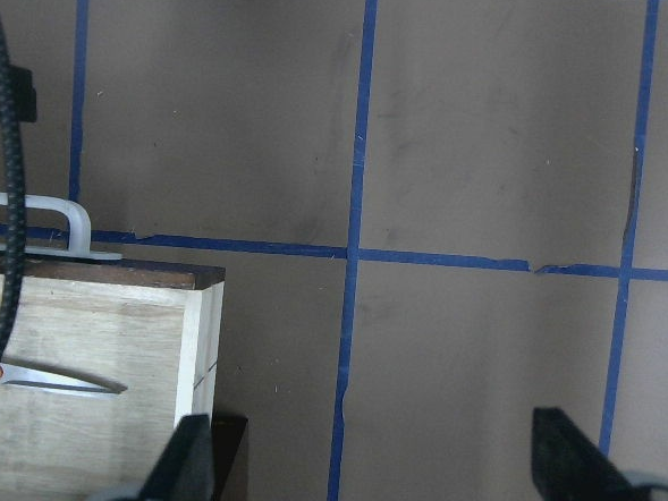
**How far is the scissors displaced sideways from the gripper fingers?
A. 0.220 metres left
B. 0.220 metres right**
A.

**I'd like the distance from the camera to the scissors.
A. 0.340 metres
B. 0.478 metres**
A.

